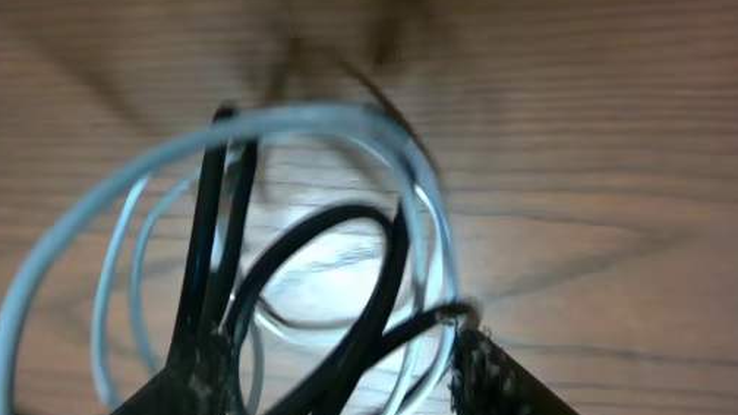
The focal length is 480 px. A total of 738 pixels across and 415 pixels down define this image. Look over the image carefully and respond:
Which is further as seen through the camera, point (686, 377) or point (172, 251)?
point (686, 377)

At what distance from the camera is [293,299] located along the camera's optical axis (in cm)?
22.4

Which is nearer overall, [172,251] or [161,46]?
[161,46]

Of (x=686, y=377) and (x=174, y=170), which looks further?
(x=686, y=377)

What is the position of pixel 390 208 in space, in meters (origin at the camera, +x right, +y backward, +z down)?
(0.009, -0.207, 0.001)

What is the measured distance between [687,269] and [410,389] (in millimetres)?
136

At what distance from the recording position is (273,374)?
0.788 ft

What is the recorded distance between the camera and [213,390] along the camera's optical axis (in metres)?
0.08

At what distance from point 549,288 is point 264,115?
147mm

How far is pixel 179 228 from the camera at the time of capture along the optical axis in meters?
0.21

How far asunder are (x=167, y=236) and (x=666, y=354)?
0.24 metres

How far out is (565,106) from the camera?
0.628 feet

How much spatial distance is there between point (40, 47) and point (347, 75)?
127 millimetres

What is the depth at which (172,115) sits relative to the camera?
0.634 ft

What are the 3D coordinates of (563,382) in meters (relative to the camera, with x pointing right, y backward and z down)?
(0.094, -0.239, 0.085)

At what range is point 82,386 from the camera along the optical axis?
246 millimetres

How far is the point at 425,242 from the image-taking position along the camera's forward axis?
212mm

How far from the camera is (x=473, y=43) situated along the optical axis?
18.3 centimetres

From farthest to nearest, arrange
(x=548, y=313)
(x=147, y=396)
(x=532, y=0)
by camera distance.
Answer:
(x=548, y=313), (x=532, y=0), (x=147, y=396)

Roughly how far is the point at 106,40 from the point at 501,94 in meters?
0.16

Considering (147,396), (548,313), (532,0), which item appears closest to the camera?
(147,396)

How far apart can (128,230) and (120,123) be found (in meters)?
0.05

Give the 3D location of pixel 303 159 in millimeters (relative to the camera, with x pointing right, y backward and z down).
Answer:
(-28, -200, -20)
